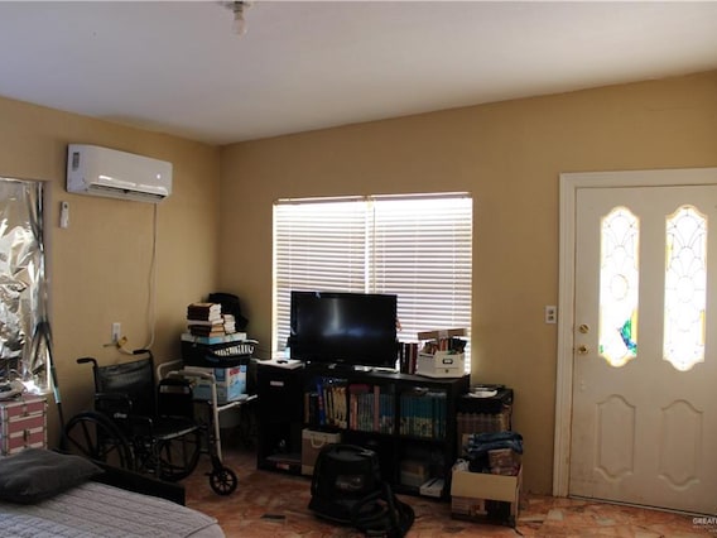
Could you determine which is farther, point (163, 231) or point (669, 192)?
point (163, 231)

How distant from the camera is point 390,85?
357 centimetres

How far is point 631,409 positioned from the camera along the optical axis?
12.1 ft

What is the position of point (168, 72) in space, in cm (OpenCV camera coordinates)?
(-98, -101, 318)

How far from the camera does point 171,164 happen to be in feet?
14.4

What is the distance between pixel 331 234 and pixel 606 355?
6.83ft

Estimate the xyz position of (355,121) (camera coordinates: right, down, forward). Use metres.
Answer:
(-0.02, -1.05, 4.40)

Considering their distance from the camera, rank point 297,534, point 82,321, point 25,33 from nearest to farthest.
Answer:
point 25,33 < point 297,534 < point 82,321

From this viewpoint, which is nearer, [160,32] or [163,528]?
[163,528]

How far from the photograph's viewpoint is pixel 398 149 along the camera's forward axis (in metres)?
4.31

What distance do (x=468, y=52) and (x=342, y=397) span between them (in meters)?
2.28

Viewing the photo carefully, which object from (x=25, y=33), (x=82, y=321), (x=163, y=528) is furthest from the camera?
(x=82, y=321)

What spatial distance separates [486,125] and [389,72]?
0.97 meters

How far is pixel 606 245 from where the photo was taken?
3.75 metres

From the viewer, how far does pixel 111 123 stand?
161 inches

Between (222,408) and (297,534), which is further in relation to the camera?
(222,408)

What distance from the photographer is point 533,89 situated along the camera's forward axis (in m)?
3.72

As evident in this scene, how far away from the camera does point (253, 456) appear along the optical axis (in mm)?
4593

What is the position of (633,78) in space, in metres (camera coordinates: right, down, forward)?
(1.60, -1.10, 3.57)

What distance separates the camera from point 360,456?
11.6 ft

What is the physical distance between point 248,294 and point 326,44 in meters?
2.50

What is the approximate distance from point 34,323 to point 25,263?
37 cm

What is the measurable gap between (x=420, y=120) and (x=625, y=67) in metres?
1.36
